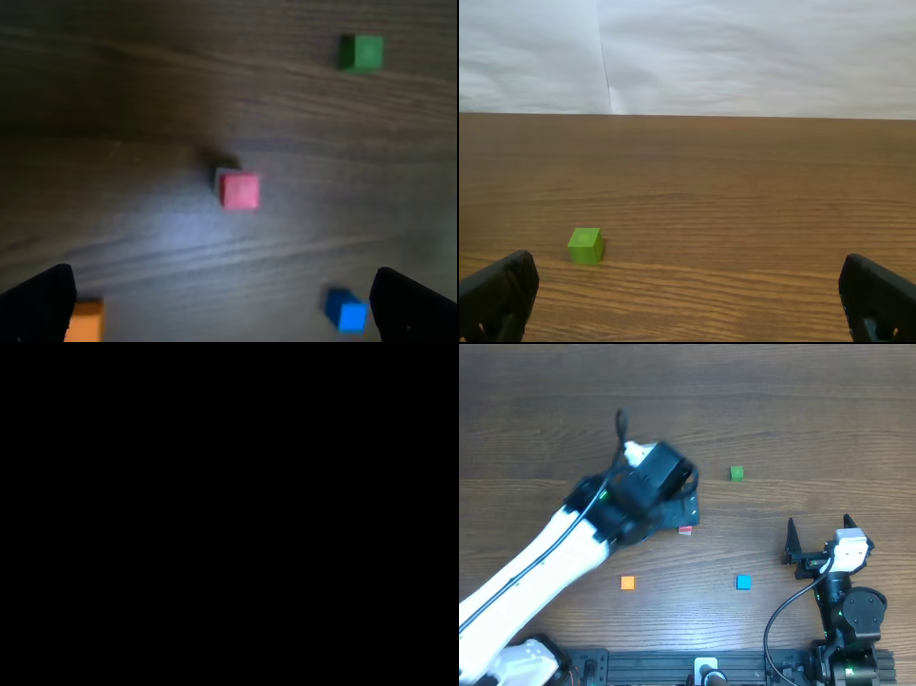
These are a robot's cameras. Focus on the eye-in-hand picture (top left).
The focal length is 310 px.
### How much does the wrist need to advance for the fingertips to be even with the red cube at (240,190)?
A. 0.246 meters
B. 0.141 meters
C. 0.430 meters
B.

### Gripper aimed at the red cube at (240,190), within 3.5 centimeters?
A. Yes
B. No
B.

